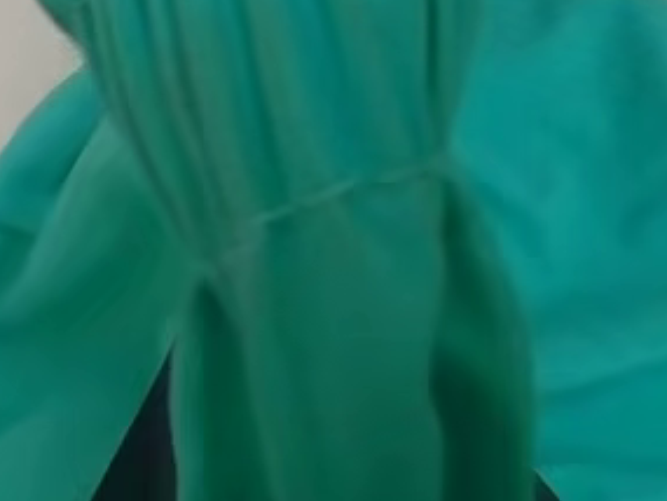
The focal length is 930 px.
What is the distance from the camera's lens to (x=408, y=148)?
2.42 inches

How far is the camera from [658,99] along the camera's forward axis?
227 mm

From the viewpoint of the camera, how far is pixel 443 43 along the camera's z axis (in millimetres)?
65

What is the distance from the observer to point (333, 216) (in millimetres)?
59

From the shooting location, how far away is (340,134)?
0.197 feet

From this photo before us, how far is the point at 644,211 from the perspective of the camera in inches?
8.49

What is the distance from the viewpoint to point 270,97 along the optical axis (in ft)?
0.199
